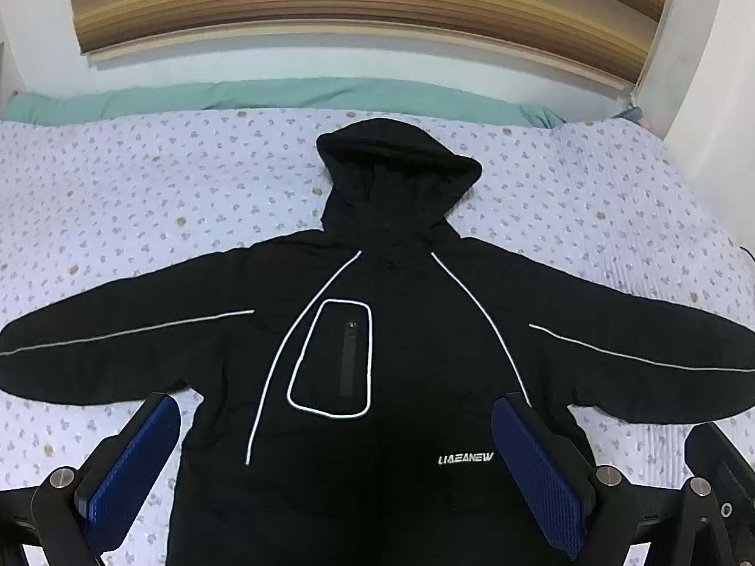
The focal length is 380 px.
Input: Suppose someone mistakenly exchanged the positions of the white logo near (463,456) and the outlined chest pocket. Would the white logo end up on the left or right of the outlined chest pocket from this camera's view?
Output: left
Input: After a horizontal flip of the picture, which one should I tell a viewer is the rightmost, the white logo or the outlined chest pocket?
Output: the outlined chest pocket
